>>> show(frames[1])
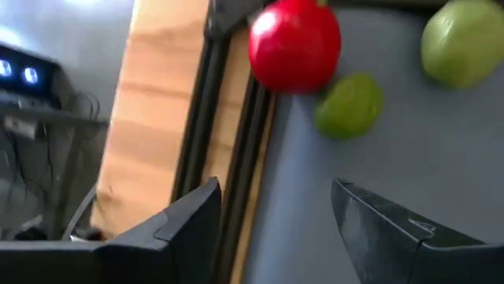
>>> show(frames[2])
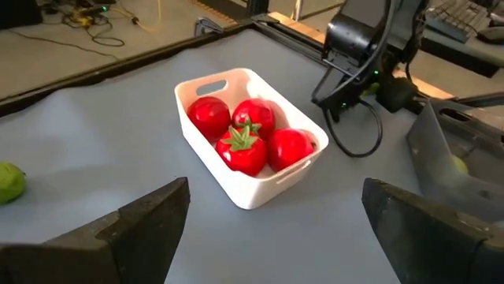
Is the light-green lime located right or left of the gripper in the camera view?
left
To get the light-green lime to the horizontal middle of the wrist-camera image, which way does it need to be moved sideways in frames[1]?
left
